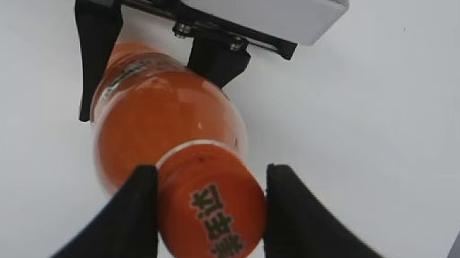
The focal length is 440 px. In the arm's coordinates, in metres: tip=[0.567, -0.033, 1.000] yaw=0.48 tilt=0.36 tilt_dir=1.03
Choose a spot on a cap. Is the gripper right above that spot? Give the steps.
Cap: at (211, 217)
Spot straight below the gripper: (213, 201)
Gap right in the image ~ -0.004 m
Gap up in the image ~ 0.000 m
Image right, in the arm's axes = (cos(yaw), sin(yaw)) = (cos(0.48), sin(0.48)) = (0.887, 0.462)
Image up, in the arm's axes = (-sin(yaw), cos(yaw)) = (-0.462, 0.887)
Move = gap right * image right + gap up * image up = -0.004 * (0.887, 0.462) + 0.000 * (-0.462, 0.887) = (-0.004, -0.002) m
Target = tip + move = (0.567, -0.033) + (-0.004, -0.002) = (0.563, -0.035) m
Distance to move = sqrt((-0.004)**2 + (-0.002)**2) = 0.004 m
Lined up (within 0.02 m)? 0.004 < 0.02, so yes
